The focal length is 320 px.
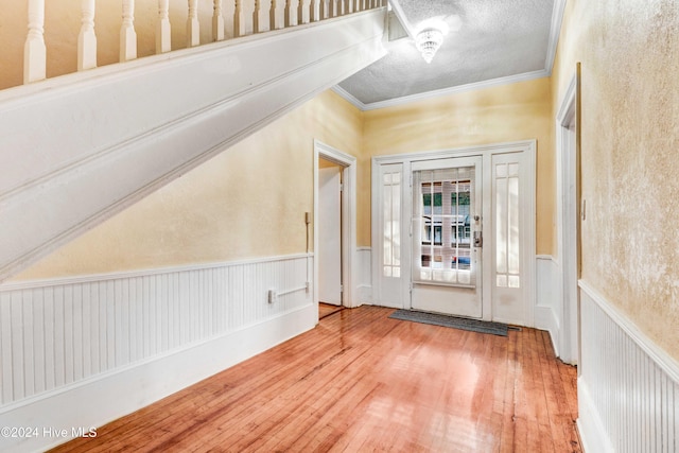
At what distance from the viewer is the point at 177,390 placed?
217cm

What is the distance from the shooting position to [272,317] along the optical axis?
3.00 meters

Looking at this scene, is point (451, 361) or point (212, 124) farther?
point (451, 361)

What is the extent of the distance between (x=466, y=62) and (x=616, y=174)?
8.53ft

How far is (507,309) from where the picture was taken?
145 inches

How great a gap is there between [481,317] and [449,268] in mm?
671

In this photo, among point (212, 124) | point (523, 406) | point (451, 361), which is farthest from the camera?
point (451, 361)

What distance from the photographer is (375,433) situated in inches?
68.9

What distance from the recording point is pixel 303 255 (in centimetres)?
344

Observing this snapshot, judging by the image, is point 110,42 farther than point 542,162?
No

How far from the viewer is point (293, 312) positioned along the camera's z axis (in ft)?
10.7

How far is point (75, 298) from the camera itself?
5.65 feet

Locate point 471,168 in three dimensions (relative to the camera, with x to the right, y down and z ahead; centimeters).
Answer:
(163, -72, 391)

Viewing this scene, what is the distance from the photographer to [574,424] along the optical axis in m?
1.82

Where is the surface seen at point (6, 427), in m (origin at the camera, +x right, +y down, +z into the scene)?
(-1.55, 0.94, 1.48)

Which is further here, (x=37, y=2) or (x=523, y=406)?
(x=523, y=406)

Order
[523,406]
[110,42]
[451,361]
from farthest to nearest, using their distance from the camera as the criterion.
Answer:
[451,361]
[523,406]
[110,42]

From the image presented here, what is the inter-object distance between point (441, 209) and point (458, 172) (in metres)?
0.51

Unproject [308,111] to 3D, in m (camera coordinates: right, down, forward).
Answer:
(-0.35, -1.27, 3.52)

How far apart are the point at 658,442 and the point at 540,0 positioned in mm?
2831

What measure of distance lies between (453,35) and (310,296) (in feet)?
9.53

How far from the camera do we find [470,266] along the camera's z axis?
3895 mm

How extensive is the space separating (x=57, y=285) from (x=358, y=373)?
198cm
